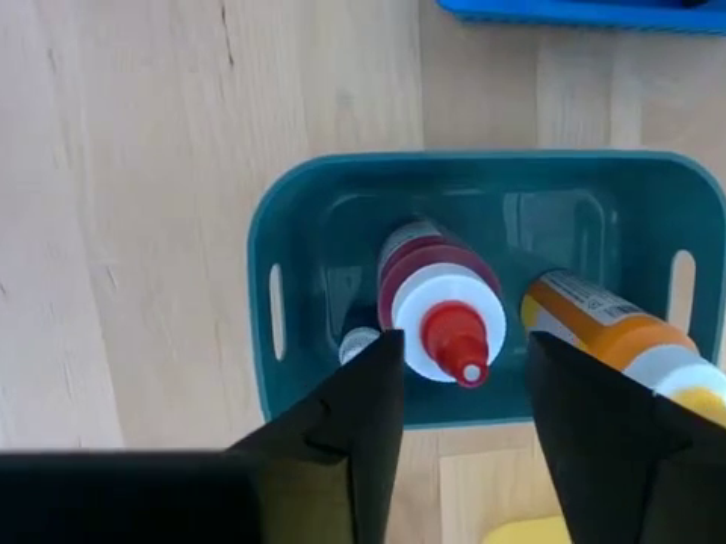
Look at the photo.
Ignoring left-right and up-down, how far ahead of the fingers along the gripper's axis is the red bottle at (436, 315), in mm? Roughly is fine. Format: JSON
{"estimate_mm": 6}
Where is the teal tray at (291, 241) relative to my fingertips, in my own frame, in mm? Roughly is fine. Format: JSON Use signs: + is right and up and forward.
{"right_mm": -60, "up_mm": 2, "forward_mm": 77}
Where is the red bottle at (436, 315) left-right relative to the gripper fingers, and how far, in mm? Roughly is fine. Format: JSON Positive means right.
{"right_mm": -8}
